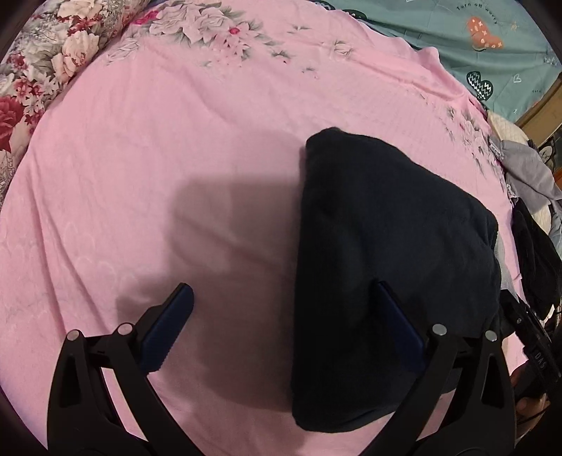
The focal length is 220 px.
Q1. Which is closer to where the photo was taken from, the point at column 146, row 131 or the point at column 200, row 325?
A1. It looks like the point at column 200, row 325 is nearer.

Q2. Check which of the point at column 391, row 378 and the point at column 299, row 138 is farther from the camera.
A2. The point at column 299, row 138, it's more distant.

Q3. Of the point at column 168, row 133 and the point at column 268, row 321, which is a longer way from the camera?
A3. That would be the point at column 168, row 133.

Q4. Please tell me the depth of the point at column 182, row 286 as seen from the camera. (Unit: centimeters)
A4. Roughly 10.2cm from the viewpoint.

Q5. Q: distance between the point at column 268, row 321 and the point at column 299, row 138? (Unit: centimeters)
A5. I'd say 13.8cm.

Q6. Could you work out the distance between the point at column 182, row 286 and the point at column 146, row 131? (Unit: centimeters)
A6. Estimated: 12.6cm.

